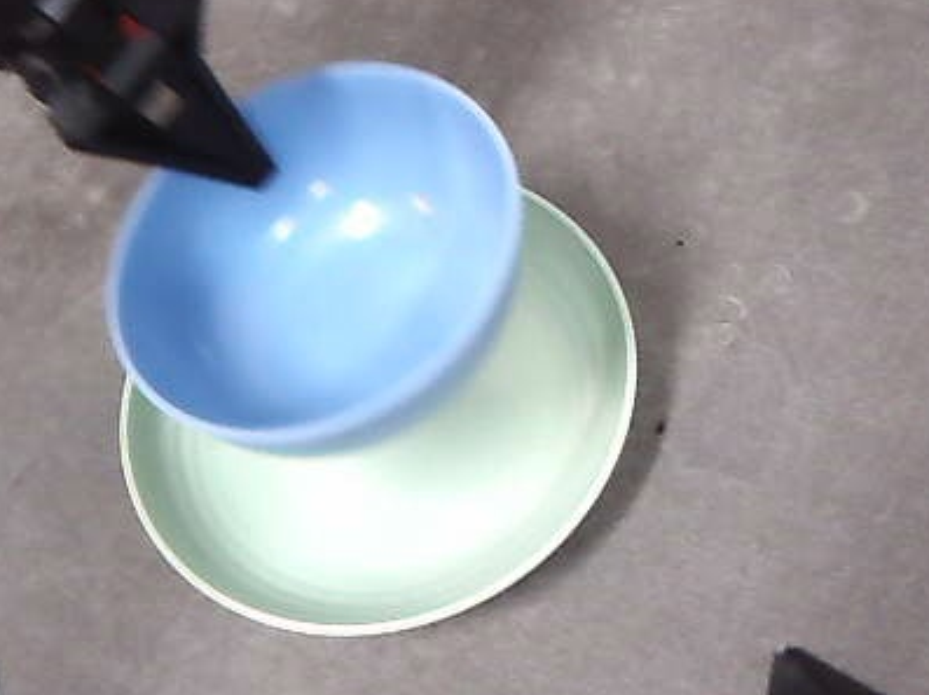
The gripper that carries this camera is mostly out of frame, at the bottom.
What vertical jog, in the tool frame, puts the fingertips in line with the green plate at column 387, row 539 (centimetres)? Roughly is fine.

11 centimetres down

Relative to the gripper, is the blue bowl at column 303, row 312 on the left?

Yes

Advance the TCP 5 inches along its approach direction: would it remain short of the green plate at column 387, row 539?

Yes

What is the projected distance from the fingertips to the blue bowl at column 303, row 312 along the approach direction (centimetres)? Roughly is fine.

26 centimetres

